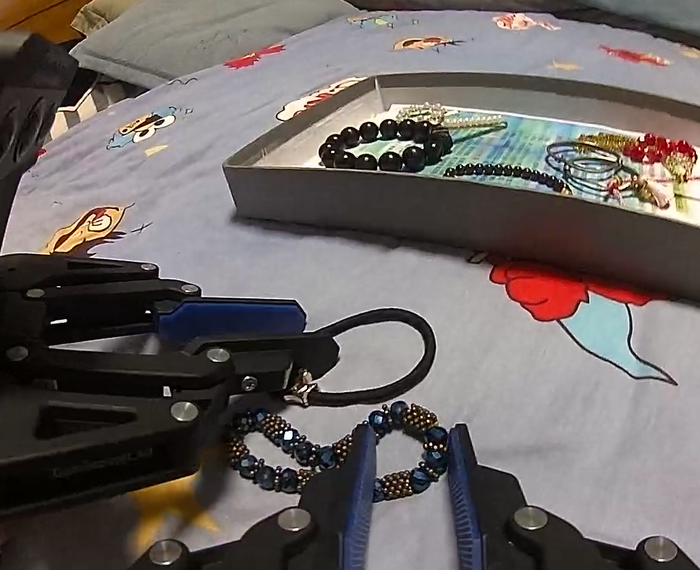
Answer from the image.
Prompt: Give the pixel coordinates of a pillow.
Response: (206,24)

